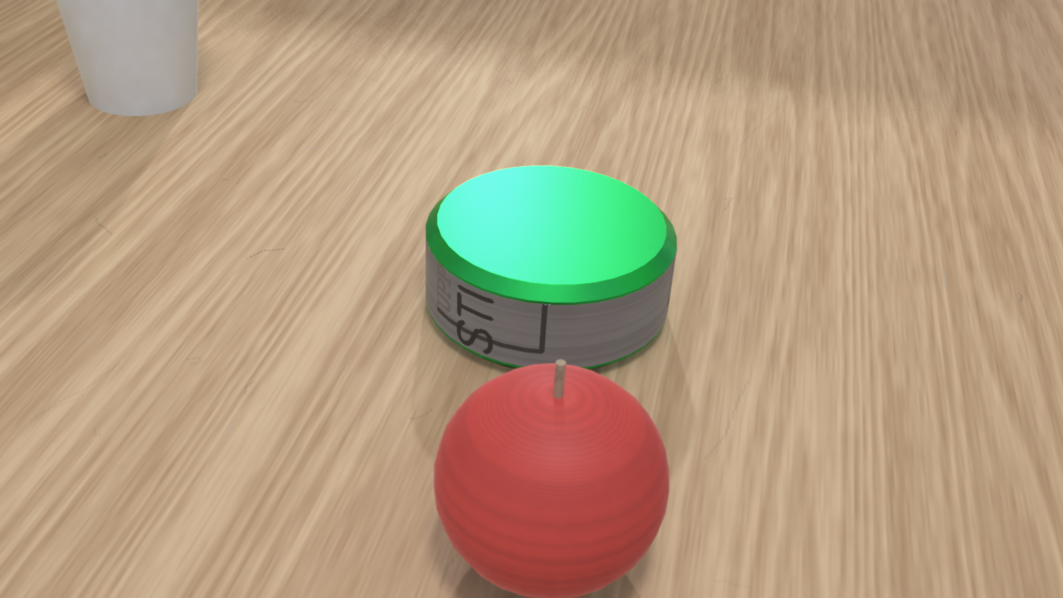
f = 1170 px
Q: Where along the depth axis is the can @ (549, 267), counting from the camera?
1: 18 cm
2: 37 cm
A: 2
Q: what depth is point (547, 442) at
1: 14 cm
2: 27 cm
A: 2
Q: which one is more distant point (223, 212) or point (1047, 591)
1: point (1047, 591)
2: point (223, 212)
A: 2
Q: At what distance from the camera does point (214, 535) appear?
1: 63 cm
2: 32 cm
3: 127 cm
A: 2
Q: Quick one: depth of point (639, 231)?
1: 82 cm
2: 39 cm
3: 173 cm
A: 2
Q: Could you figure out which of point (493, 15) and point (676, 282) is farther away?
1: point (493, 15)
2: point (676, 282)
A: 1
